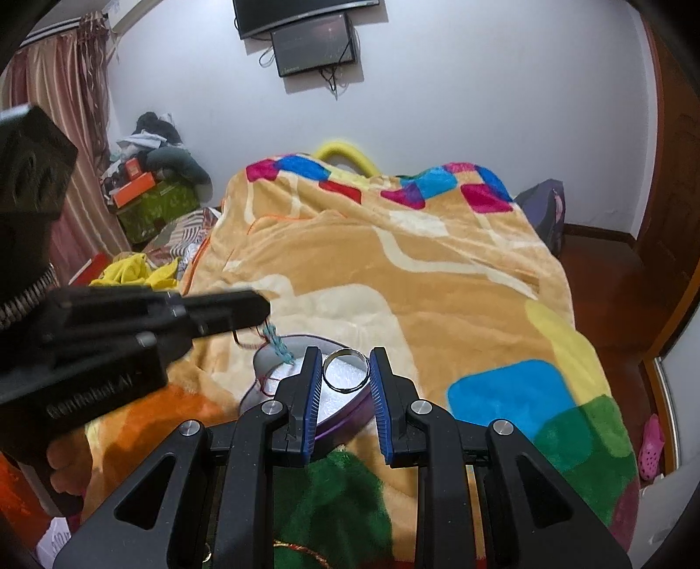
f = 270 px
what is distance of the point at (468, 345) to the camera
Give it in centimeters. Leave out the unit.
20.5
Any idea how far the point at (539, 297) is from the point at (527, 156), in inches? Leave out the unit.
47.2
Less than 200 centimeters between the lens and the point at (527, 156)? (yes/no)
Yes.
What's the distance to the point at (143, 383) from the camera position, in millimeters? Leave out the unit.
71
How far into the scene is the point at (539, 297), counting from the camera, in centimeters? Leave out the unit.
34.4
